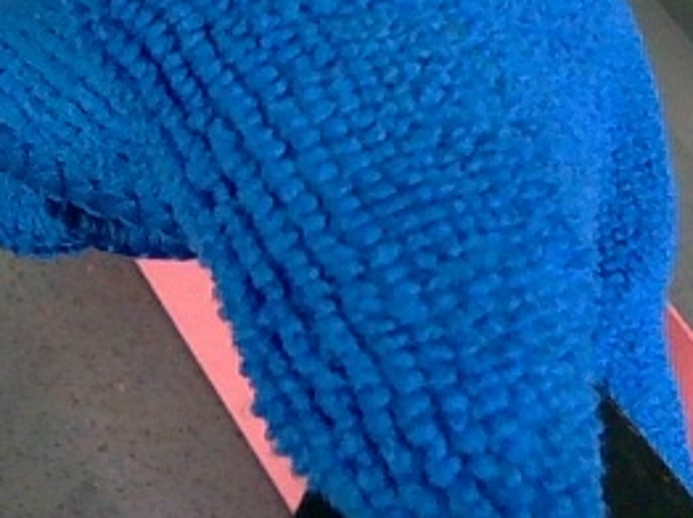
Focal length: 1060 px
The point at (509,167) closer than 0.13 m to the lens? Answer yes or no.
yes
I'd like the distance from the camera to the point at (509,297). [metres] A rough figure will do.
I'd estimate 0.07 m.
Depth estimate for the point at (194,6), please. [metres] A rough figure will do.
0.08 m.
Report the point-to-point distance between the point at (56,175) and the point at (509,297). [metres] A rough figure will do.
Roughly 0.06 m in a straight line.
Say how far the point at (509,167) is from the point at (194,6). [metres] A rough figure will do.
My estimate is 0.03 m.
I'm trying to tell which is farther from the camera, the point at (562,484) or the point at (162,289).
I'd go with the point at (162,289).
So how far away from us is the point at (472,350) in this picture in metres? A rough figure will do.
Its depth is about 0.07 m.
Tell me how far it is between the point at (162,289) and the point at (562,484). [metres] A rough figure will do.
My estimate is 0.49 m.
